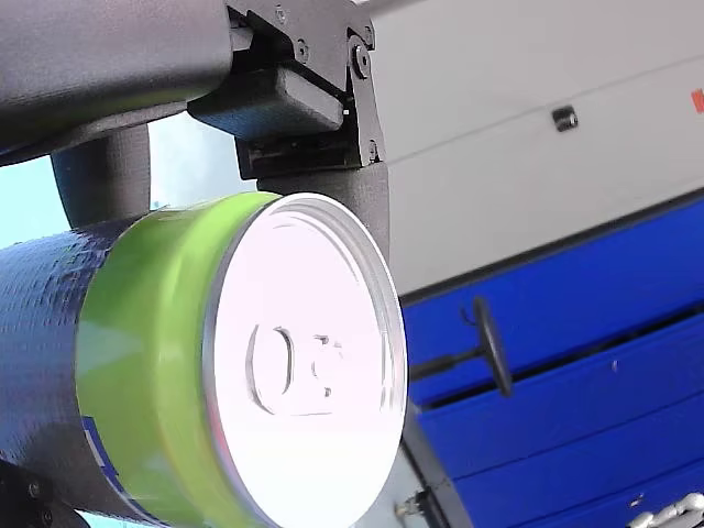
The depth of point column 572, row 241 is 2.44 m.
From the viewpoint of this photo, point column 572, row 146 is 2.29 m away.
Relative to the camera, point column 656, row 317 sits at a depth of 2.52 m.
